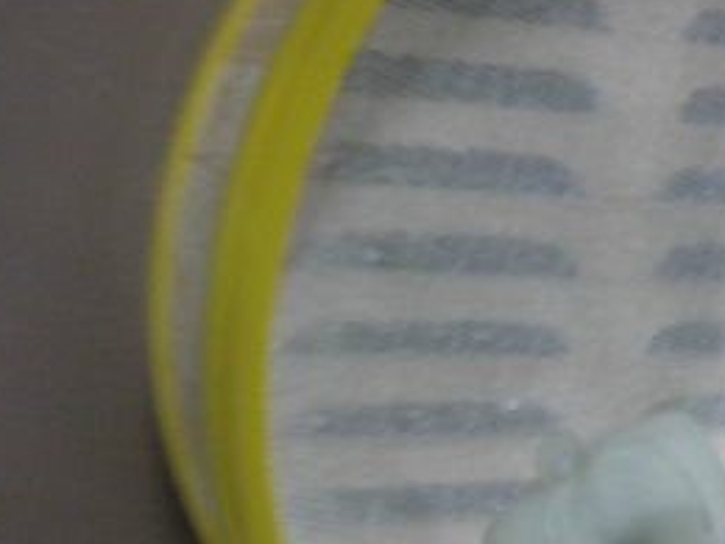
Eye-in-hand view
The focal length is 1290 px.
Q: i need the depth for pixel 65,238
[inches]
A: 9.6in
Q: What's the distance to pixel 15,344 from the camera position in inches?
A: 9.6in
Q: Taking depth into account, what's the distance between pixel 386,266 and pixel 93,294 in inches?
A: 2.1in
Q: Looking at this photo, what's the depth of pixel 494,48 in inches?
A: 9.4in
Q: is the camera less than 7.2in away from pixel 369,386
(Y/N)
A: N
